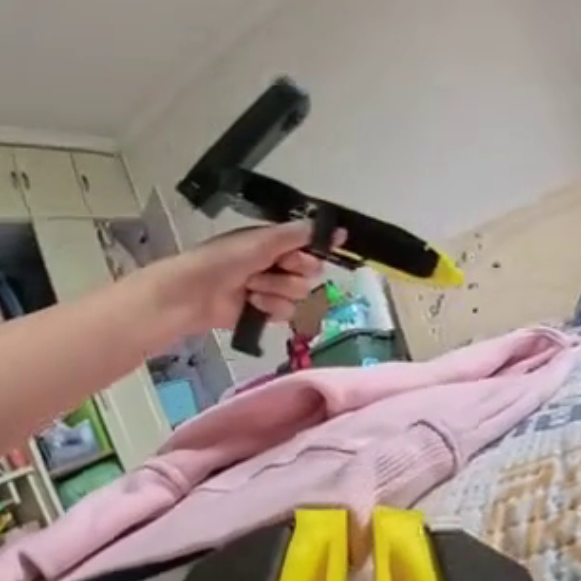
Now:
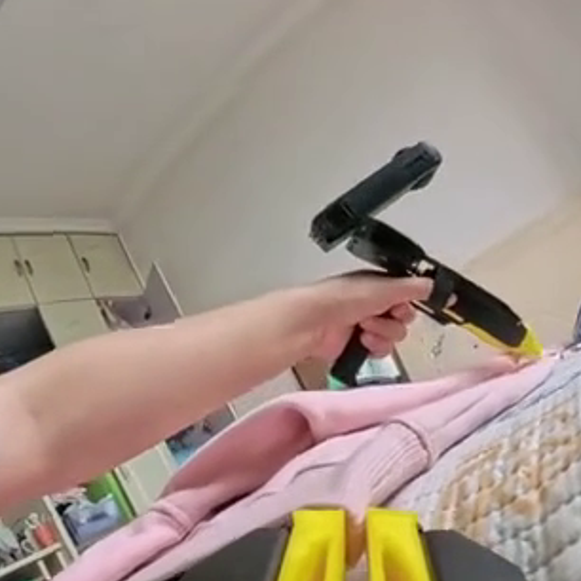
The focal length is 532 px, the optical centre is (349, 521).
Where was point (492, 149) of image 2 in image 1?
[521, 116]
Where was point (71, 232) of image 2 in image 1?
[73, 149]
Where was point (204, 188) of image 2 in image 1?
[216, 117]
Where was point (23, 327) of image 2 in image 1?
[15, 242]
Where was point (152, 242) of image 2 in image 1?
[156, 166]
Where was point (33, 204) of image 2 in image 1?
[37, 116]
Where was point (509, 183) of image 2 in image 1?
[533, 152]
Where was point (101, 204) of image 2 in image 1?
[108, 121]
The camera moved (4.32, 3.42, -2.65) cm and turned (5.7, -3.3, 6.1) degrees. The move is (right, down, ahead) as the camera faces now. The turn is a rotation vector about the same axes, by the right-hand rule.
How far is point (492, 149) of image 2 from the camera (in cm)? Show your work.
In image 1: (521, 116)
Lens distortion: too large to triangulate
Depth by eye ≈ 280.8 cm
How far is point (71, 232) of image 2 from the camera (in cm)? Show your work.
In image 1: (73, 149)
Lens distortion: too large to triangulate
Depth by eye ≈ 405.8 cm
